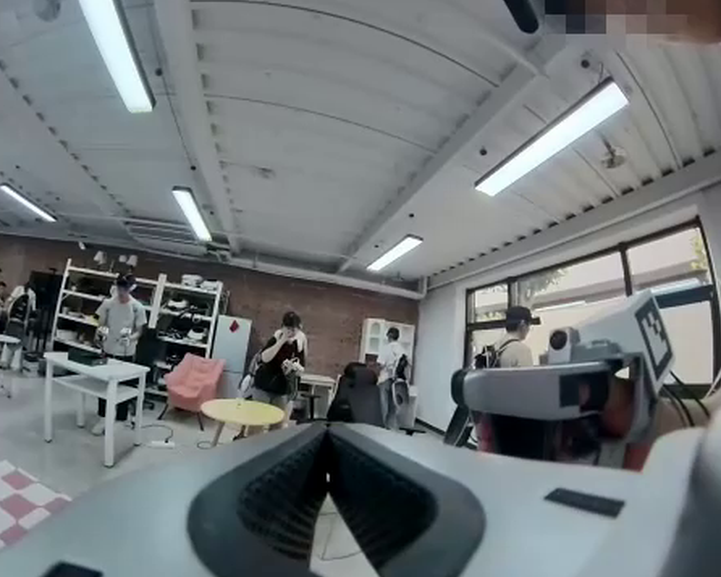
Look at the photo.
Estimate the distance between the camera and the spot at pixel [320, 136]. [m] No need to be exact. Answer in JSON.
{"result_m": 1.8}
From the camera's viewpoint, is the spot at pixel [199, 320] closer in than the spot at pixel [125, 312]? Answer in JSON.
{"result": false}
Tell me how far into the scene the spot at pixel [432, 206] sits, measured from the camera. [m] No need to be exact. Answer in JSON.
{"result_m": 2.7}
